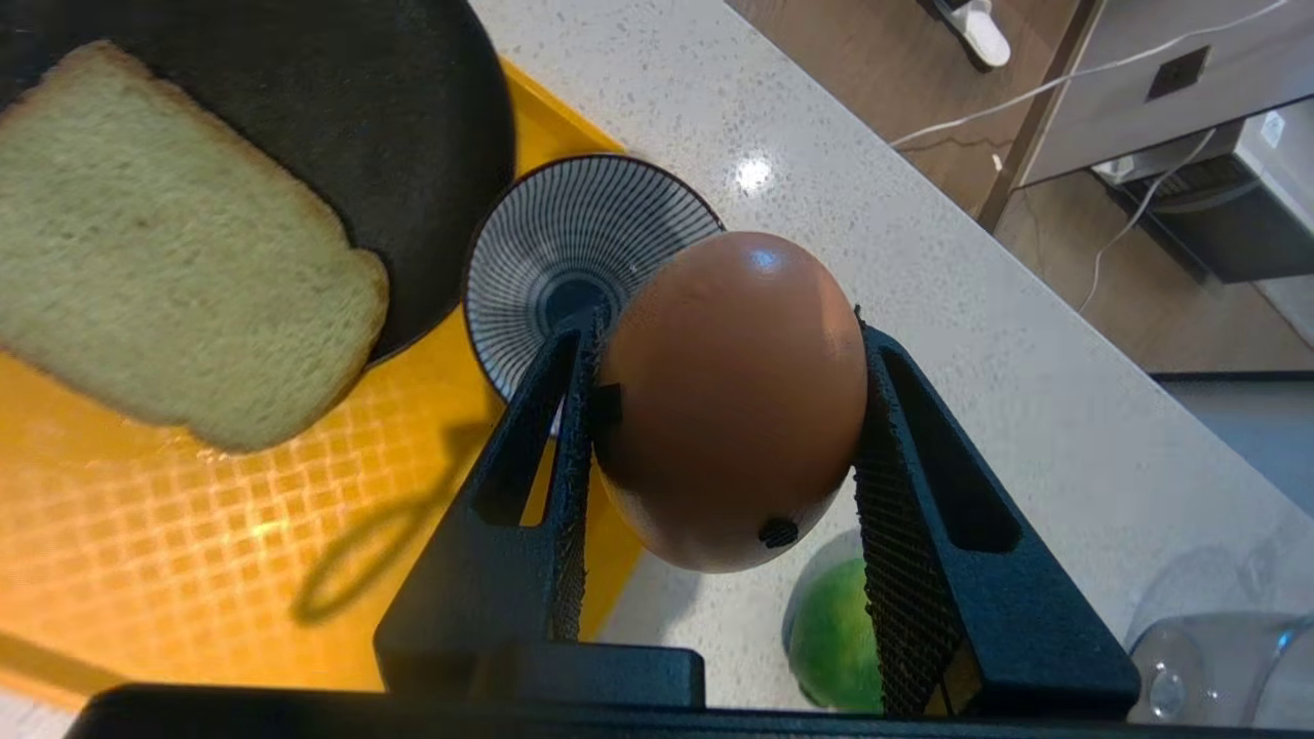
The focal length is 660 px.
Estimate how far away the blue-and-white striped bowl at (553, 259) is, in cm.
25.4
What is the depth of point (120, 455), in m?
0.250
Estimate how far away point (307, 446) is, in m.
0.273
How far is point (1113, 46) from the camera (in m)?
1.382
